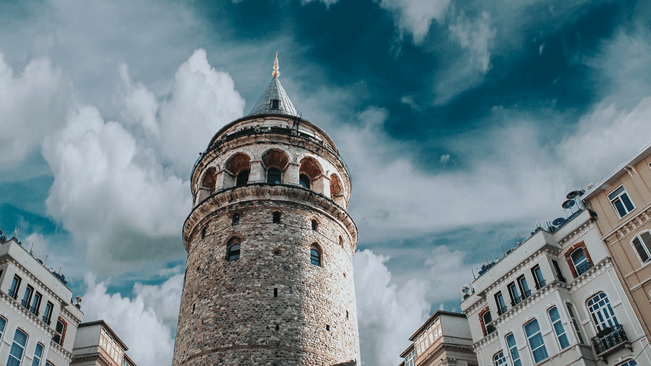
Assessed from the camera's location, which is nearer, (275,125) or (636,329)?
(636,329)

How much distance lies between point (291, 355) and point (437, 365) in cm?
1320

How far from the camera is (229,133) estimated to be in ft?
131

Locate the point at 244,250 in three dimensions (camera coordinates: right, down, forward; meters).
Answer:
(-4.93, 4.11, 31.39)

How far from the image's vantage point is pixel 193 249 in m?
34.6

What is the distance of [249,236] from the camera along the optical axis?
105 ft

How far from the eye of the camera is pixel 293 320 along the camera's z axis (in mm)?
28827

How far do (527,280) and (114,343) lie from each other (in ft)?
98.5

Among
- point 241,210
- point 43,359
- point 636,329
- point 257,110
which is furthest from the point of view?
point 257,110

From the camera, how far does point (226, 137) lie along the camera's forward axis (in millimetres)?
38018

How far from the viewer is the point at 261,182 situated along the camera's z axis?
34237mm

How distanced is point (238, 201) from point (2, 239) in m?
13.4

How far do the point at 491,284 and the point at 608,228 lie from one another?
7759mm

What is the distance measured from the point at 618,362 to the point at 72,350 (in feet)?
99.5

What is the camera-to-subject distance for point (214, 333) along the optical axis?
28.5 metres

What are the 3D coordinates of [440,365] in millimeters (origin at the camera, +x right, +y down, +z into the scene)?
(7817, 12399, 35603)

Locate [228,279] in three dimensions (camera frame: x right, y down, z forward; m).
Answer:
(-5.69, 5.64, 30.32)

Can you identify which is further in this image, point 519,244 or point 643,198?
point 519,244

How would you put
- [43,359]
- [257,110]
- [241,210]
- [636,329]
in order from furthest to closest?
[257,110], [241,210], [43,359], [636,329]

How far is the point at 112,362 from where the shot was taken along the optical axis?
38.2 m

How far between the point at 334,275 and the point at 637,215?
661 inches

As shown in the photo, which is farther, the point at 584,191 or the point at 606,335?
the point at 584,191

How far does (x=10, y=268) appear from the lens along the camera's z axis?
26654 mm
